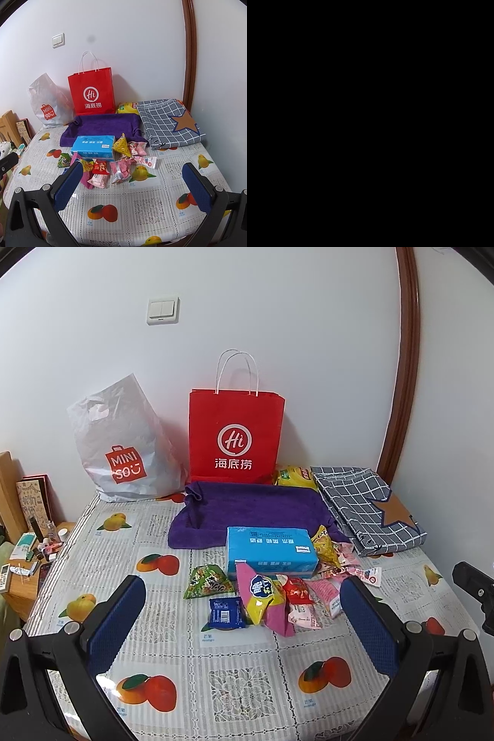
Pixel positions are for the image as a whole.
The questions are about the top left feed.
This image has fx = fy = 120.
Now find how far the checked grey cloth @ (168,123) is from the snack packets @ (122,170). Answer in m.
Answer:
0.339 m
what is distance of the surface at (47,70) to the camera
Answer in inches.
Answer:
23.5 in
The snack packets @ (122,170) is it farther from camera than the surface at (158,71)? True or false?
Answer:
false
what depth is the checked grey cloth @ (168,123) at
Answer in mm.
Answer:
537 mm
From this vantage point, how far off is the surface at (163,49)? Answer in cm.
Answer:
56.6 cm
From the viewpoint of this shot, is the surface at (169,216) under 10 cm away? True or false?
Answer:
false
